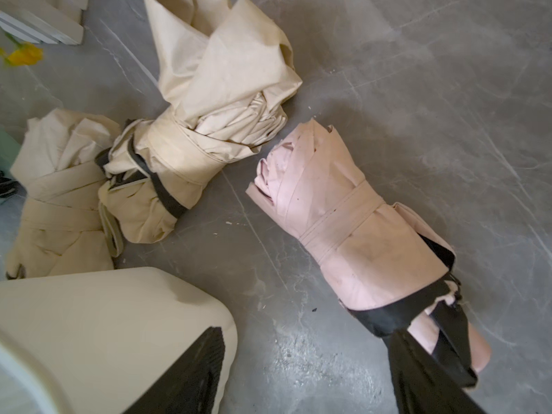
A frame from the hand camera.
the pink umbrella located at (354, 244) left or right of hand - Right
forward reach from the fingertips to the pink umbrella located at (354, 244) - 5.9 centimetres
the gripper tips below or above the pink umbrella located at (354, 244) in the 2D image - Below
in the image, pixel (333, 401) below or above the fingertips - Below
